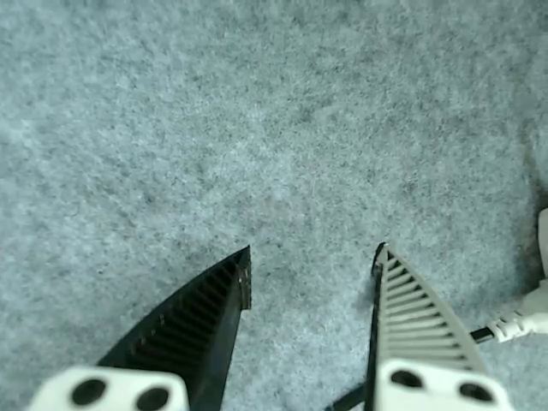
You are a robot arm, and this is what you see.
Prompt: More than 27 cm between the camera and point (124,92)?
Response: no

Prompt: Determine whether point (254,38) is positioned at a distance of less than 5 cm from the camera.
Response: no

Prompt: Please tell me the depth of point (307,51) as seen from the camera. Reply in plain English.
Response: About 12.8 cm.

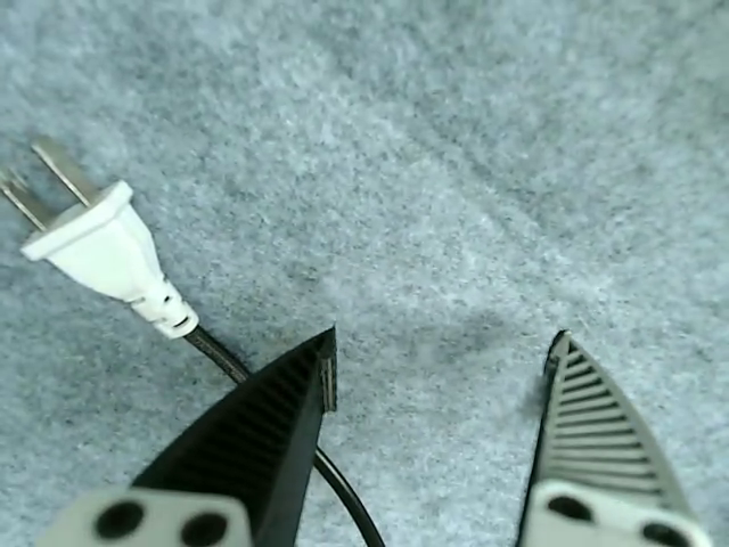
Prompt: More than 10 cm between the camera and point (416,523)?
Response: yes

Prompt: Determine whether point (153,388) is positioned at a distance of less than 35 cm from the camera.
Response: yes

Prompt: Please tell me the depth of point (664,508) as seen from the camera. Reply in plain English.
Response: About 7.5 cm.

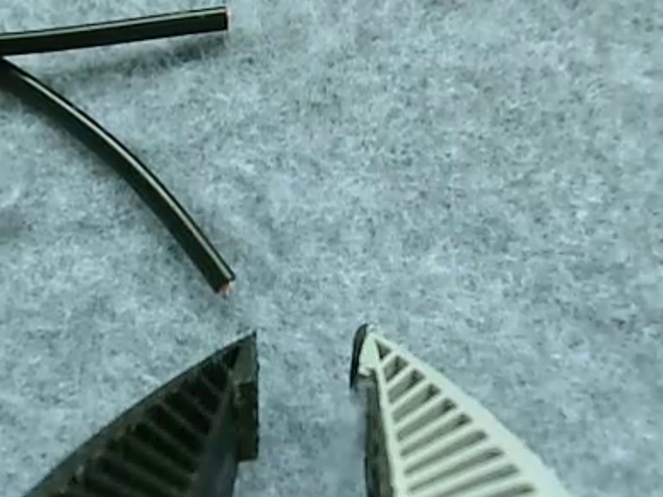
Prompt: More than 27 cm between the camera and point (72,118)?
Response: no

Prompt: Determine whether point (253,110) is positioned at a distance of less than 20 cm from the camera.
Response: yes

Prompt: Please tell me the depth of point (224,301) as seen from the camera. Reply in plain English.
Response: About 13.6 cm.

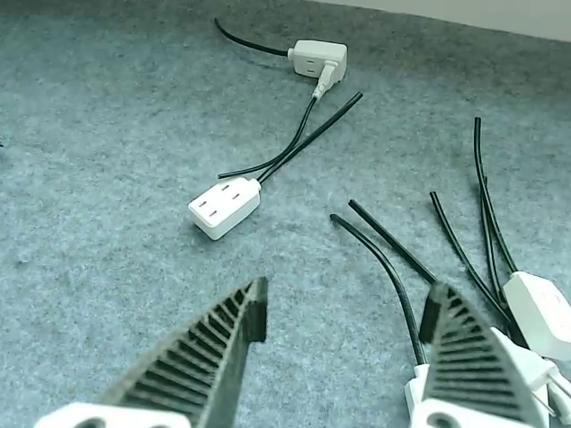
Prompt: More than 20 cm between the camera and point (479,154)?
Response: yes

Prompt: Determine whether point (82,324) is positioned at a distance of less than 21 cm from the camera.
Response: no

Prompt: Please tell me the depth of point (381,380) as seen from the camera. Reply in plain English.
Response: About 24.5 cm.

